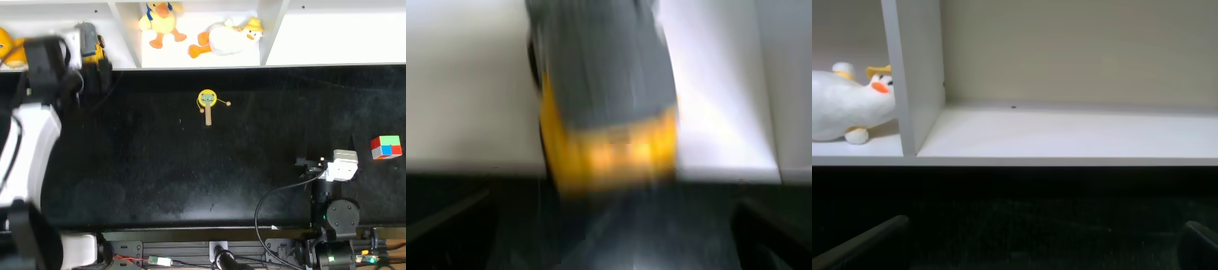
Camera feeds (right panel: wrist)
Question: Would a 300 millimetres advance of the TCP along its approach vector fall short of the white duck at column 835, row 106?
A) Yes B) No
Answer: B)

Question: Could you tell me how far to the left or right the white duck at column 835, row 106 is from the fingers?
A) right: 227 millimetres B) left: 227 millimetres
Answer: B)

